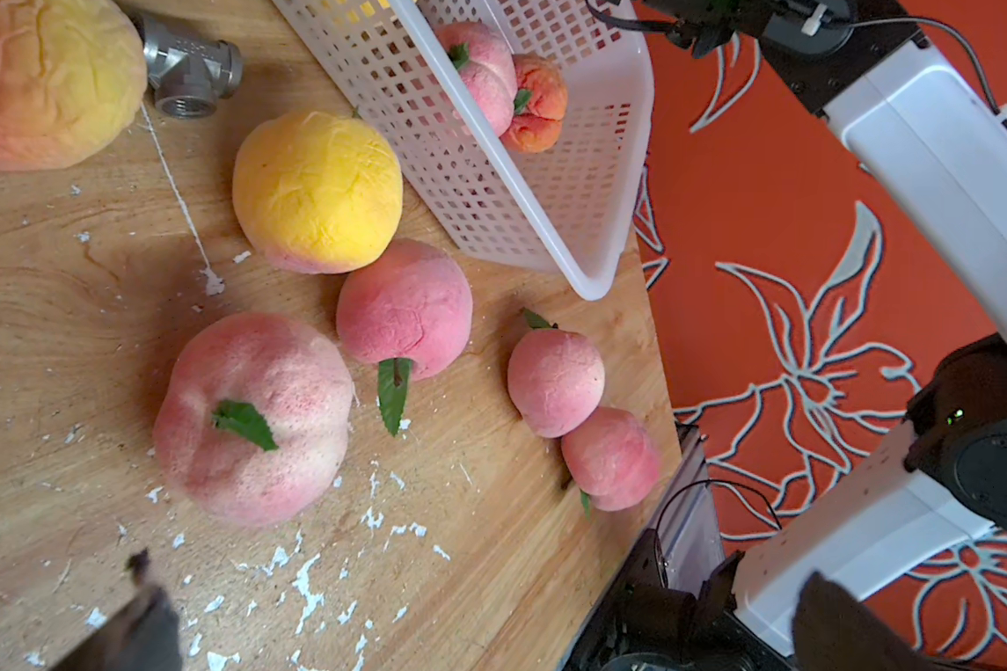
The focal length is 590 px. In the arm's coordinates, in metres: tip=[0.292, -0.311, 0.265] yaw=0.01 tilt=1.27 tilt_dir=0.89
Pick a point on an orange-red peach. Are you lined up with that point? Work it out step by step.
Orange-red peach: at (6, 54)
Going straight down, the gripper lands at: (467, 615)
Offset right in the image: about -0.024 m
Offset up in the image: about 0.146 m
Image right, in the arm's axes = (cos(yaw), sin(yaw)) = (cos(0.01), sin(0.01)) = (1.000, 0.010)
Image up, in the arm's axes = (-sin(yaw), cos(yaw)) = (-0.010, 1.000)
Move = offset right * image right + offset up * image up = -0.024 * (1.000, 0.010) + 0.146 * (-0.010, 1.000) = (-0.025, 0.146) m
Goal = tip + move = (0.292, -0.311) + (-0.025, 0.146) = (0.267, -0.165) m
Distance to move = sqrt((-0.025)^2 + 0.146^2) = 0.148 m
Lined up (within 0.02 m)? 0.148 >= 0.02, so no
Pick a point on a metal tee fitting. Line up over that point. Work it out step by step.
Metal tee fitting: at (190, 67)
Going straight down, the gripper lands at: (467, 615)
Offset right in the image: about 0.051 m (measured in the arm's xy plane; from this camera angle, the point appears left of the landing spot)
Offset up in the image: about 0.202 m
Image right, in the arm's axes = (cos(yaw), sin(yaw)) = (cos(0.01), sin(0.01)) = (1.000, 0.010)
Image up, in the arm's axes = (-sin(yaw), cos(yaw)) = (-0.010, 1.000)
Move = offset right * image right + offset up * image up = 0.051 * (1.000, 0.010) + 0.202 * (-0.010, 1.000) = (0.049, 0.203) m
Goal = tip + move = (0.292, -0.311) + (0.049, 0.203) = (0.341, -0.108) m
Distance to move = sqrt(0.049^2 + 0.203^2) = 0.209 m
Already lined up (within 0.02 m)? 0.209 >= 0.02, so no
